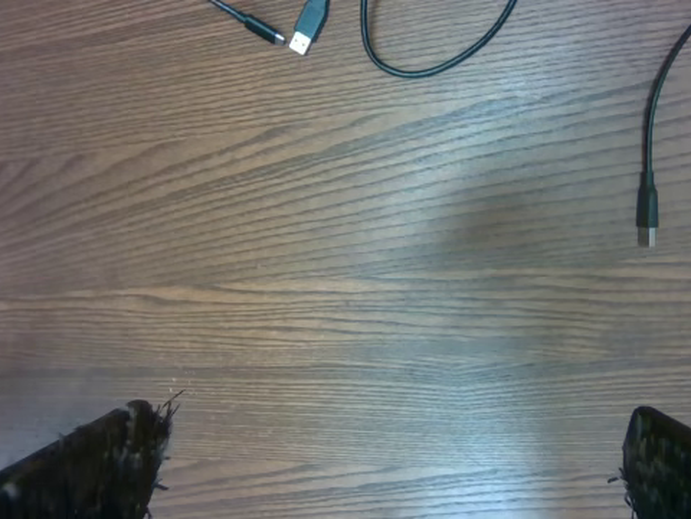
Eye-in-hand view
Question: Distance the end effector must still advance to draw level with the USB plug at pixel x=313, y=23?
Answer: 0.299 meters

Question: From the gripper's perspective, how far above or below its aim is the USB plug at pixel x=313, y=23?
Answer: 0.085 meters up

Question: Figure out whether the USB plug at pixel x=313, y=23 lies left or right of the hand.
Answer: left

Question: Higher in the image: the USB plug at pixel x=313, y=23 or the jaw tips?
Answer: the USB plug at pixel x=313, y=23

